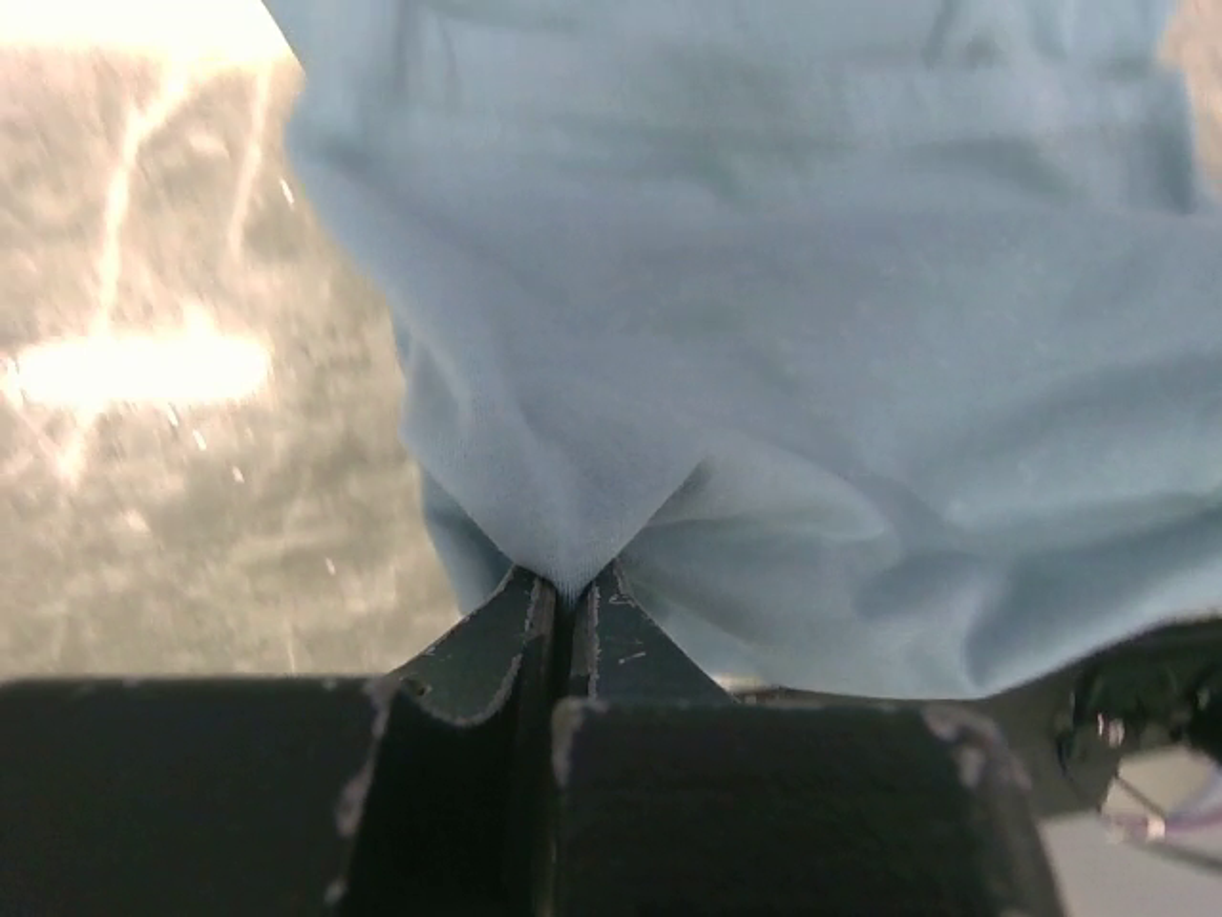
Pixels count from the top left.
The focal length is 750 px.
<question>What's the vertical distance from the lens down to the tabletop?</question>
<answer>~243 mm</answer>
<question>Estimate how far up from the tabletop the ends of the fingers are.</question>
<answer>~115 mm</answer>
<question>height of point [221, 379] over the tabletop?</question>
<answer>~0 mm</answer>
